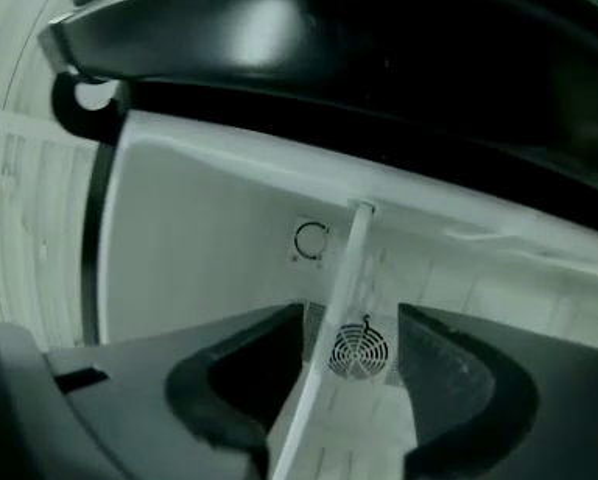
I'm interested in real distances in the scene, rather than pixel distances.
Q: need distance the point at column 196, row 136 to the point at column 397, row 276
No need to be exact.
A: Around 26 cm.
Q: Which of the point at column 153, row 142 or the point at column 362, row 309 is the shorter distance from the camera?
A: The point at column 153, row 142.
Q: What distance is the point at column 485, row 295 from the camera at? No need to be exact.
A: Around 25 cm.
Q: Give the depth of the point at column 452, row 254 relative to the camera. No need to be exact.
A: Around 25 cm.
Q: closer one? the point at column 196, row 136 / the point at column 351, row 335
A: The point at column 196, row 136.
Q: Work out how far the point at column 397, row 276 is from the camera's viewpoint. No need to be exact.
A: Around 28 cm.
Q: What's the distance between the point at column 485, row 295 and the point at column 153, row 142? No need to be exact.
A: Around 36 cm.
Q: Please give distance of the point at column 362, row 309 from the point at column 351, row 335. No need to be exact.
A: Around 4 cm.
